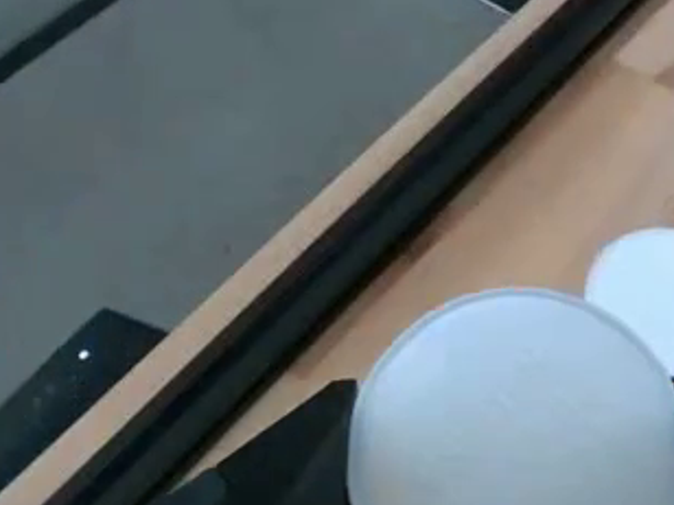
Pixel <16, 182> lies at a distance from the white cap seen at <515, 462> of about 155.4 cm.
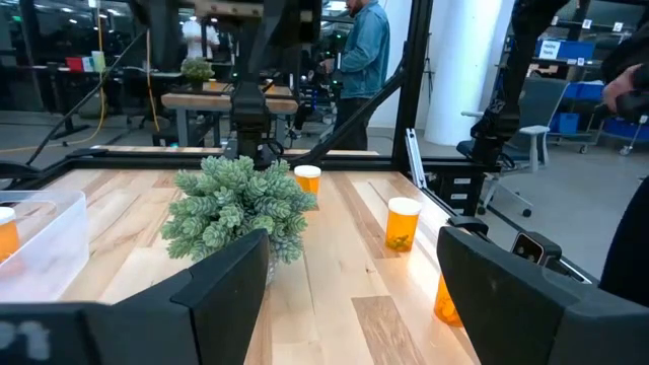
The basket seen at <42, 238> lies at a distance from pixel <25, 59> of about 436.8 cm.
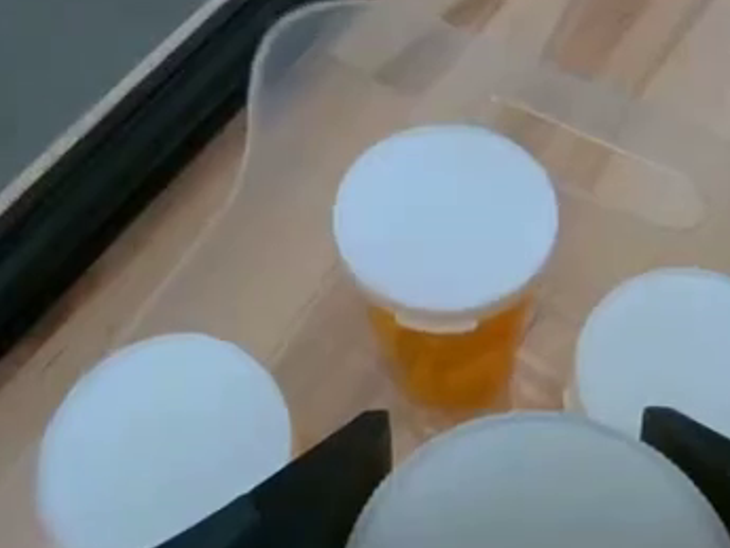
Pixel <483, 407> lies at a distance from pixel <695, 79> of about 14.8 cm.
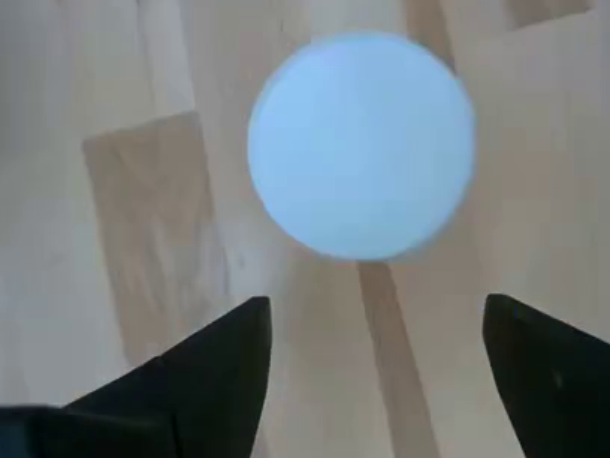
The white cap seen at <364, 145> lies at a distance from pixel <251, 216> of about 8.4 cm.
